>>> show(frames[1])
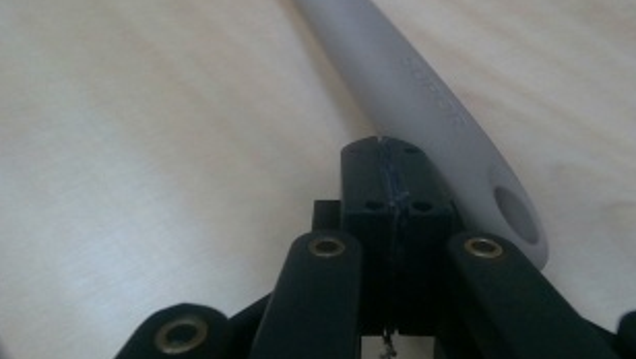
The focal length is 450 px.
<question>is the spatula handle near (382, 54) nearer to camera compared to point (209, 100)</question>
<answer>yes</answer>
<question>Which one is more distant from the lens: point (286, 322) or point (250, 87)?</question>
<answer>point (250, 87)</answer>
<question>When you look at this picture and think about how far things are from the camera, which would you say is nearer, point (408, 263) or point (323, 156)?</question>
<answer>point (408, 263)</answer>
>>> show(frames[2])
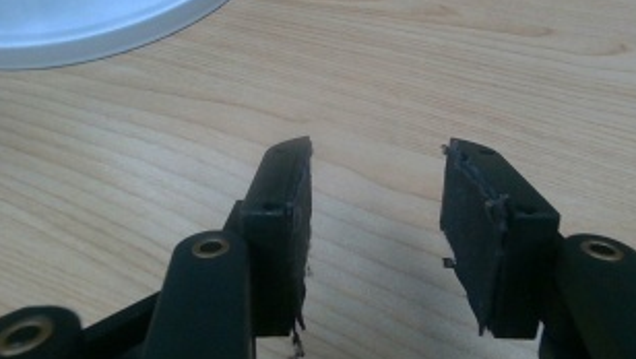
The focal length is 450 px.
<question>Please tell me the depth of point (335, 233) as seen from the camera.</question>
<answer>approx. 15.3 cm</answer>
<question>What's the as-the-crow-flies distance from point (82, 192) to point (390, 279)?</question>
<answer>approx. 11.5 cm</answer>
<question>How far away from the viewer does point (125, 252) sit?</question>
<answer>approx. 15.2 cm</answer>
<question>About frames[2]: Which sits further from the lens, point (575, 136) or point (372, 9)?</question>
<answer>point (372, 9)</answer>
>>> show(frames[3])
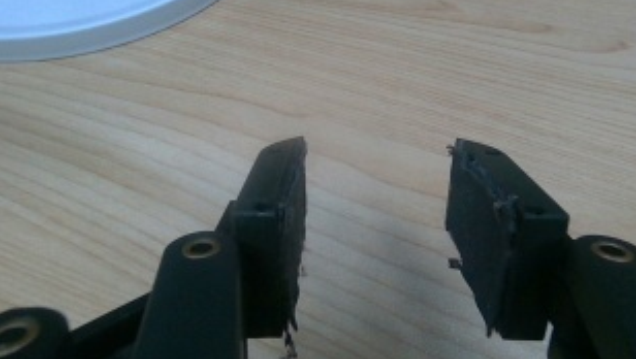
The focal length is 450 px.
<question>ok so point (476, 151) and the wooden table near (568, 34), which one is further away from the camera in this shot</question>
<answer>the wooden table near (568, 34)</answer>
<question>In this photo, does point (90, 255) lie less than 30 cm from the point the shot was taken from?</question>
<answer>yes</answer>
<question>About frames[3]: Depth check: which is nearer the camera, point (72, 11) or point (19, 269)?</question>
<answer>point (19, 269)</answer>
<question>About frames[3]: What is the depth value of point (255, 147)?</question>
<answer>approx. 17.2 cm</answer>
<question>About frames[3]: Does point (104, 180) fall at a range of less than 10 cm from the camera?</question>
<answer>no</answer>
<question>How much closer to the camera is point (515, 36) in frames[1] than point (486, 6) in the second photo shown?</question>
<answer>9.2 cm</answer>
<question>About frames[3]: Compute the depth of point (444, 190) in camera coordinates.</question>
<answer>approx. 15.8 cm</answer>
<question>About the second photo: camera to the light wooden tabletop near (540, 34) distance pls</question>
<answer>approx. 20.8 cm</answer>
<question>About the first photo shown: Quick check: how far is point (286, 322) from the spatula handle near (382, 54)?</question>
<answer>approx. 6.3 cm</answer>
